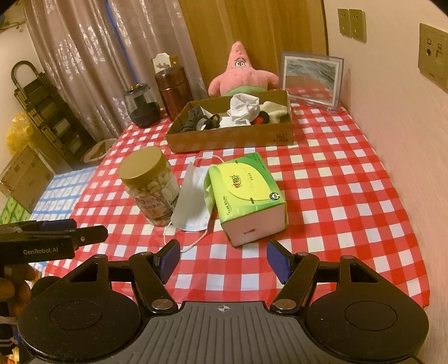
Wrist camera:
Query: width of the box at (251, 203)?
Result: about 9.5 cm
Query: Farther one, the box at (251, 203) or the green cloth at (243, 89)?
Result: the green cloth
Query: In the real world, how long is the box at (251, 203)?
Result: about 14.3 cm
